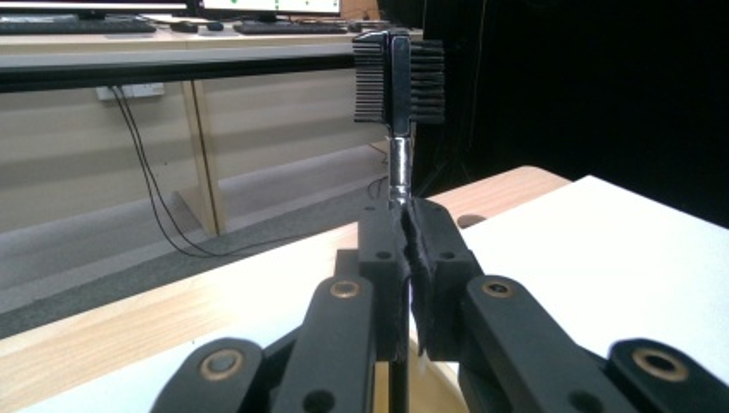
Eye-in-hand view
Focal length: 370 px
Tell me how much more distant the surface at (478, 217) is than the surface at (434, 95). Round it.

38 centimeters

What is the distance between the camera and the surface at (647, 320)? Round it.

33 centimeters

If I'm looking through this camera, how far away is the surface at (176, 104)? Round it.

118 centimeters

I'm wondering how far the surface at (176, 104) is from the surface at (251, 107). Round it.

26 centimeters

